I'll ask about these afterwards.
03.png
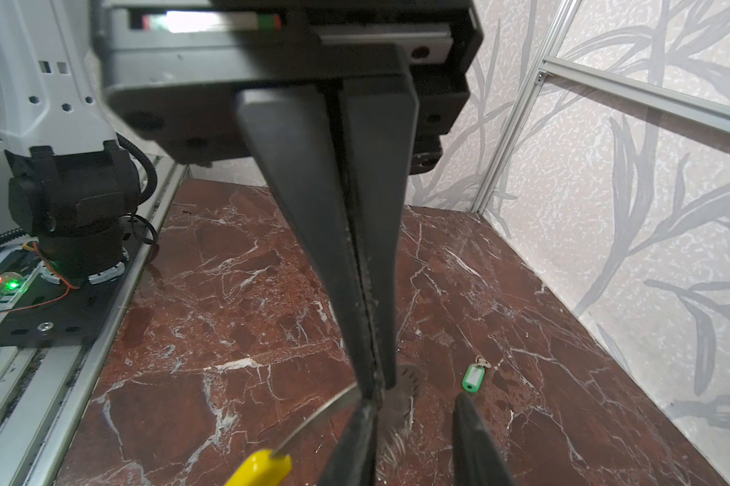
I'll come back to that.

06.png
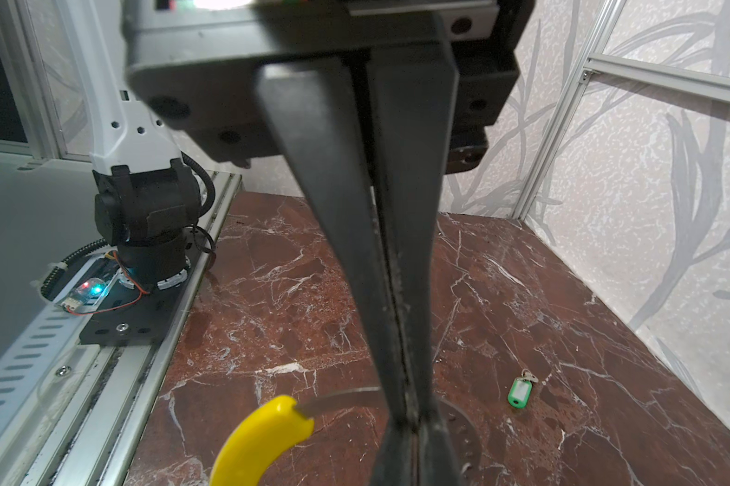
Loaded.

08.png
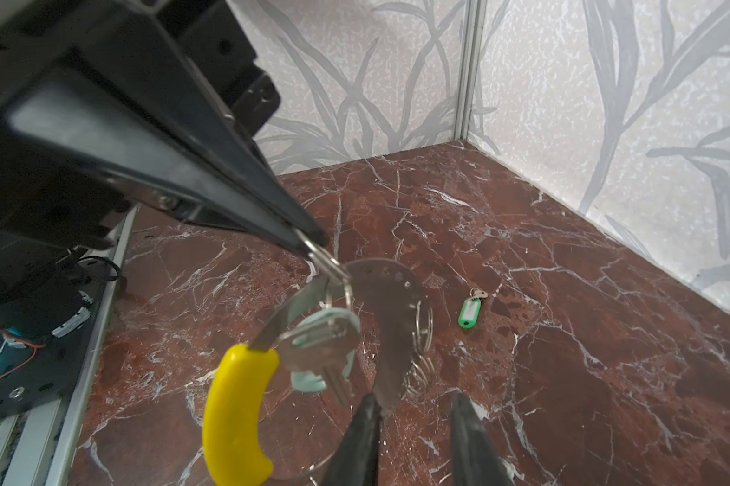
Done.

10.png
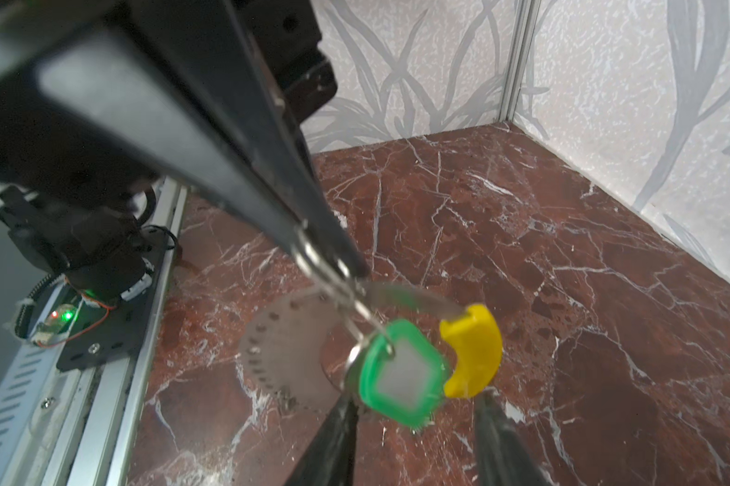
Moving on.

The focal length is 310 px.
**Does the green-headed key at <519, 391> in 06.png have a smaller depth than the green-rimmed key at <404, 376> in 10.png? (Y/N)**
N.

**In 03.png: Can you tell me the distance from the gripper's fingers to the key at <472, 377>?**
Roughly 14.2 inches.

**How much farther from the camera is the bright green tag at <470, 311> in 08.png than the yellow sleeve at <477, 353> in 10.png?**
11.4 inches.

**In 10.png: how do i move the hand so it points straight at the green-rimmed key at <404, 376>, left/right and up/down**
Left 0.0 inches; up 0.6 inches.

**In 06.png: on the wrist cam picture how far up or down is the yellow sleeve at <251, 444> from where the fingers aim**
Down 0.6 inches.

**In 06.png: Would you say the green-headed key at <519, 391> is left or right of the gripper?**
Right.

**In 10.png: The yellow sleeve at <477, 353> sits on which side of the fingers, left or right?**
Right.

